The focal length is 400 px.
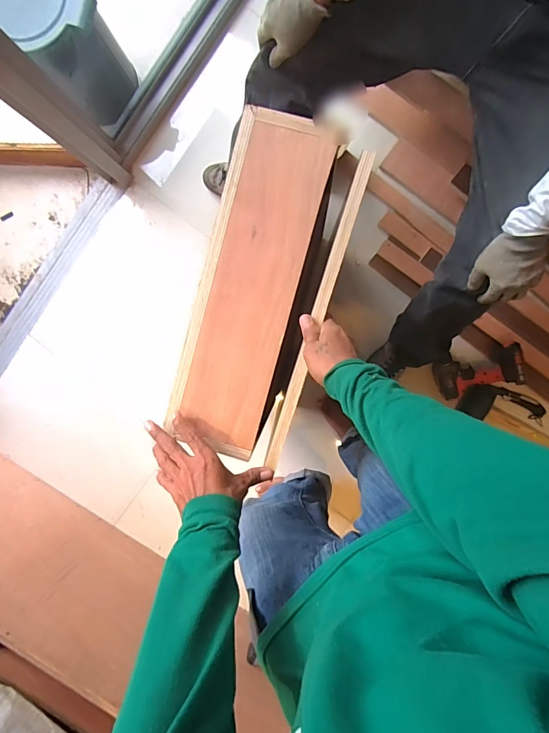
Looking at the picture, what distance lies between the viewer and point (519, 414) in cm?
114.7

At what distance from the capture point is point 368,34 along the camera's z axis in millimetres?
692

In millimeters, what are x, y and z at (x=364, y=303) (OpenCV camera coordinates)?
(273, -192, 1200)

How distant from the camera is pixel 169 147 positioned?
143.4 cm

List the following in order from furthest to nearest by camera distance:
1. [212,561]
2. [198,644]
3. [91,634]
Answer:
1. [91,634]
2. [212,561]
3. [198,644]

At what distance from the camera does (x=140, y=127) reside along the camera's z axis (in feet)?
3.702

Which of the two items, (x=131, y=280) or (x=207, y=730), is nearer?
(x=207, y=730)

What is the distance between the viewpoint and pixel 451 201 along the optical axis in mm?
1079

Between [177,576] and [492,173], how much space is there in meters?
0.774

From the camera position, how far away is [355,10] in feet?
2.203

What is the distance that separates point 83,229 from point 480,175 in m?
1.094

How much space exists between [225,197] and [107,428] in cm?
102.4

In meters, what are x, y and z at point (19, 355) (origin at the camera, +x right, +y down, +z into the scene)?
(-0.808, -0.036, 1.256)

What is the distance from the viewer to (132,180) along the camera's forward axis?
3.866ft

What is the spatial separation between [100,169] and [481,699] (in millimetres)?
1290

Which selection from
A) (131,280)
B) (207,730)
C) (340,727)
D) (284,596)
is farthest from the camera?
(131,280)

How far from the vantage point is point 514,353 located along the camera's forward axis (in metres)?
1.047

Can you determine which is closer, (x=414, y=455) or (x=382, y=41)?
(x=414, y=455)

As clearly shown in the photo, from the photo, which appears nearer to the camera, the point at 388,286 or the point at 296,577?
the point at 296,577

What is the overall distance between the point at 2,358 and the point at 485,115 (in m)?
1.422

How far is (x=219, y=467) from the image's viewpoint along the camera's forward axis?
53.2cm

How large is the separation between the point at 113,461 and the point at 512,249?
126.4cm

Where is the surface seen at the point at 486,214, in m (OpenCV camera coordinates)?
(0.379, -0.272, 0.707)
